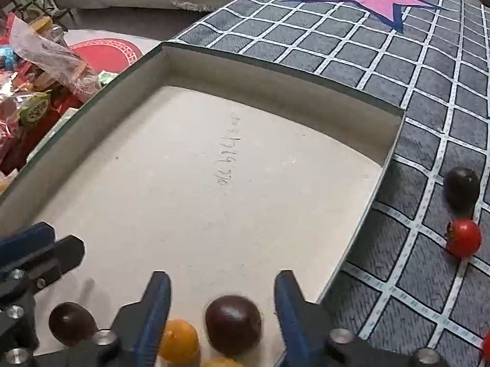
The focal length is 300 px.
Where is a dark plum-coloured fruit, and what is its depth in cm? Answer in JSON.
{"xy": [232, 325], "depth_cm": 12.4}
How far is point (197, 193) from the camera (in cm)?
18.9
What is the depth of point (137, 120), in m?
0.238
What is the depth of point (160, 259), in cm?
17.1
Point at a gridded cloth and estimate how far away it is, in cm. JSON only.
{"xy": [449, 75], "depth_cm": 20.5}
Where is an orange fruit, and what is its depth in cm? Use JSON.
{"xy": [179, 341], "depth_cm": 12.7}
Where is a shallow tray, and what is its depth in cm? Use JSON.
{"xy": [327, 98], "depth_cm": 18.3}
